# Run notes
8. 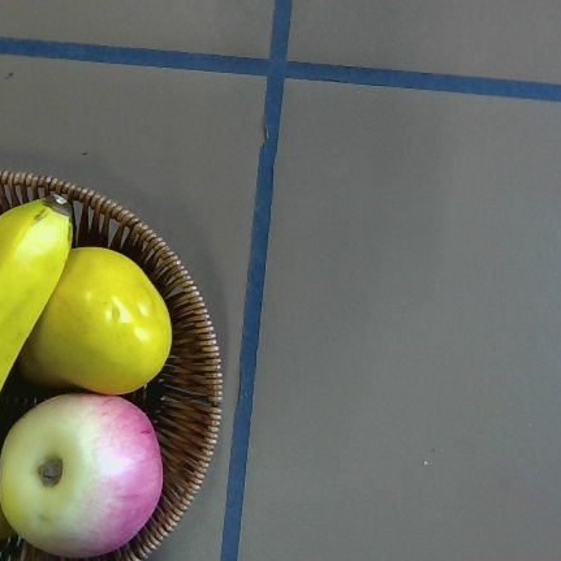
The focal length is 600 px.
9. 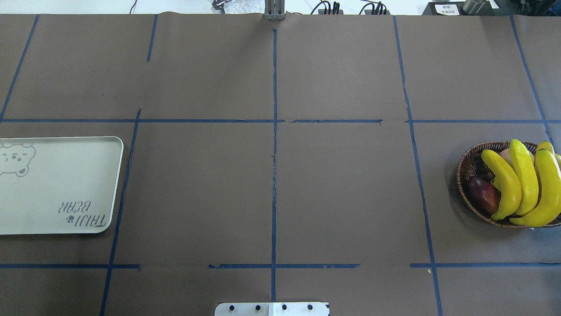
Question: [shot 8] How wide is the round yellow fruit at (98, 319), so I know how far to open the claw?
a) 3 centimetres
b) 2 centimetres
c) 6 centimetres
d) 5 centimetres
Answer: c) 6 centimetres

